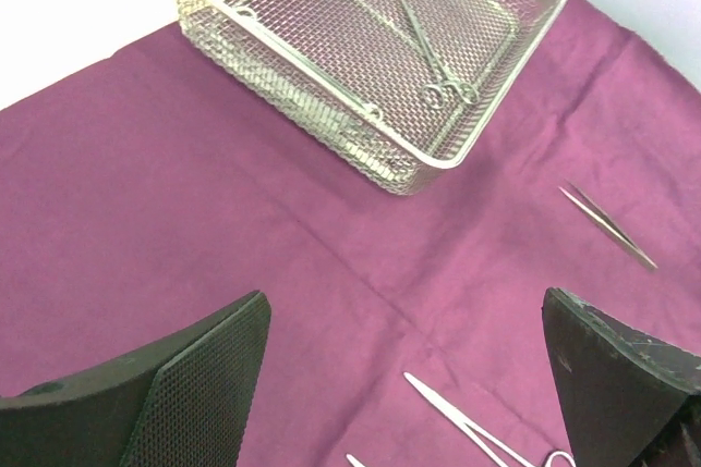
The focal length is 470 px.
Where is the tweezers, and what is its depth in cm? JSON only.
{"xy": [592, 209], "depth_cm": 49.2}
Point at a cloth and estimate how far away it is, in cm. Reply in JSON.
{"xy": [142, 200], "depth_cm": 31.2}
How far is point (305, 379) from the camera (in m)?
0.31
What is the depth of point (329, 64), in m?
0.42
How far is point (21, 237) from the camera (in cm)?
27.6
